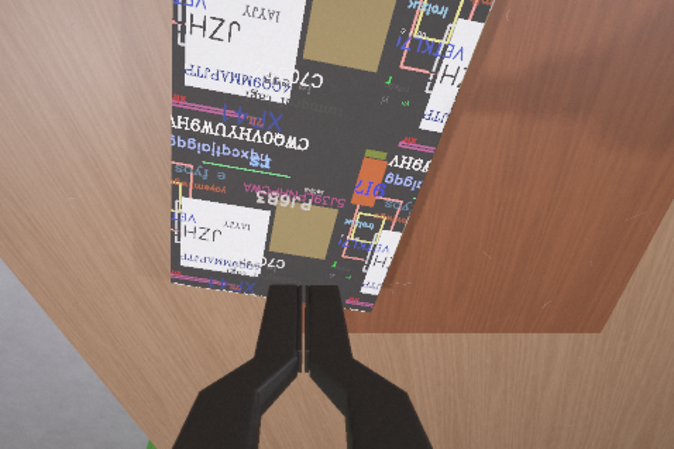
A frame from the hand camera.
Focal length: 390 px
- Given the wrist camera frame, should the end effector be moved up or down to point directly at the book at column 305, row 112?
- Needs to go up.
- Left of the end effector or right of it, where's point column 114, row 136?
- Easy: left.
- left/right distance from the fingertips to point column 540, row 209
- 164 millimeters to the right, more or less.
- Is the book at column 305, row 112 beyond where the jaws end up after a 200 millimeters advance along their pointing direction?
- no
